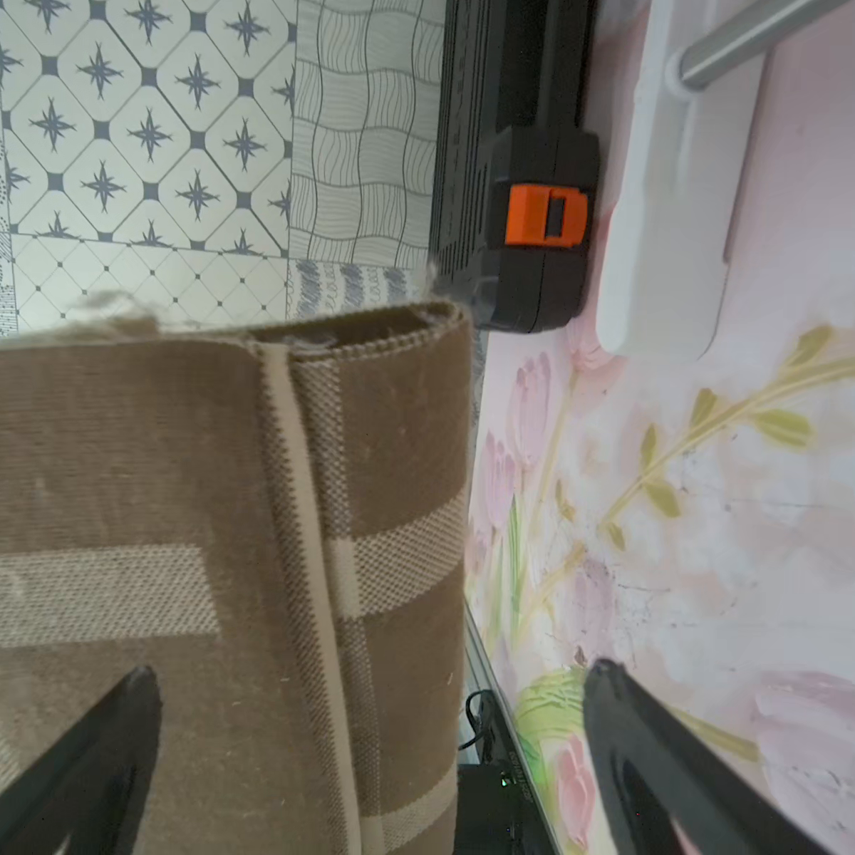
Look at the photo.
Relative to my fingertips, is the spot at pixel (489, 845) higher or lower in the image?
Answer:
Lower.
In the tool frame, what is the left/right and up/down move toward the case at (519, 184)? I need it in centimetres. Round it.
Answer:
10 centimetres to the right; 8 centimetres up.
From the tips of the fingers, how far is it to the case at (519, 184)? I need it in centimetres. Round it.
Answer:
~33 centimetres.
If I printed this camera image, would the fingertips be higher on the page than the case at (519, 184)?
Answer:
No.
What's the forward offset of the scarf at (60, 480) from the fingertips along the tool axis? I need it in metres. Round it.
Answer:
~0.04 metres.
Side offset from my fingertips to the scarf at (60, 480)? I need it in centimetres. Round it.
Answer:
8 centimetres to the left.
